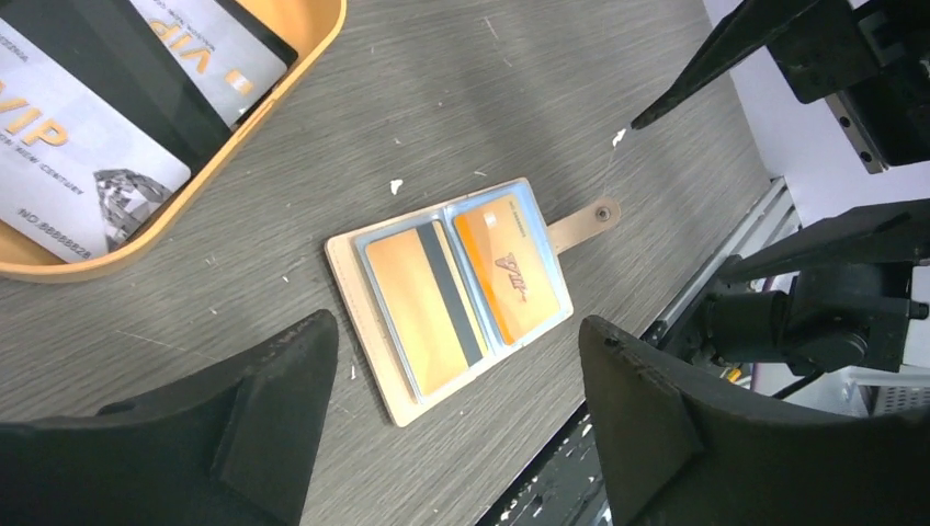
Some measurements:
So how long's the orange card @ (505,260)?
85 mm
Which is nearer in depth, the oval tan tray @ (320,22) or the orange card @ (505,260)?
the oval tan tray
